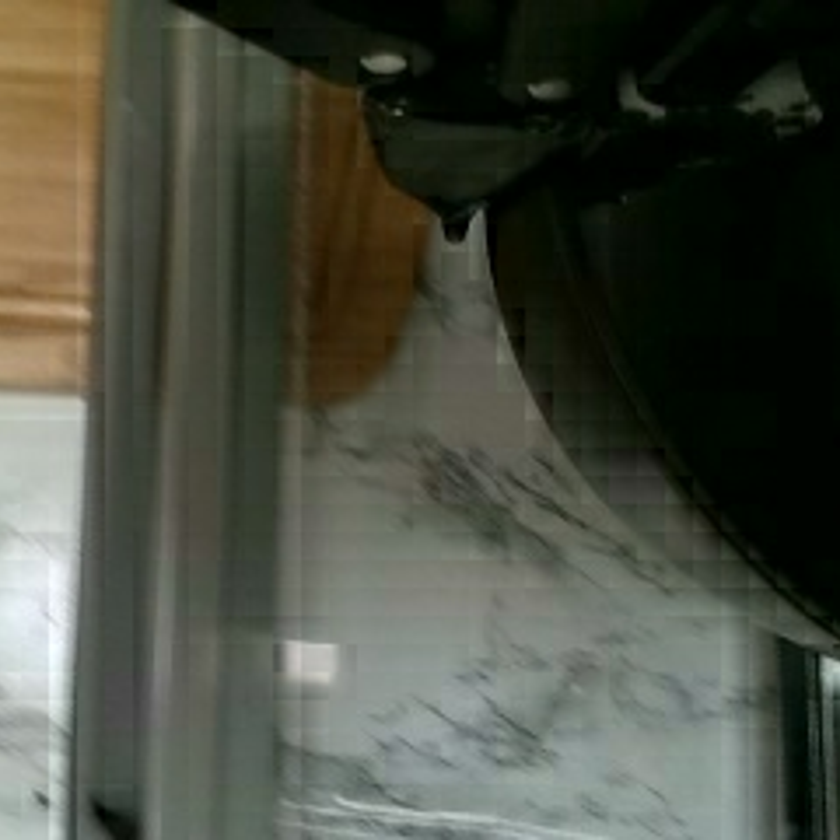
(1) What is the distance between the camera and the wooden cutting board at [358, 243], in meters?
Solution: 0.285 meters
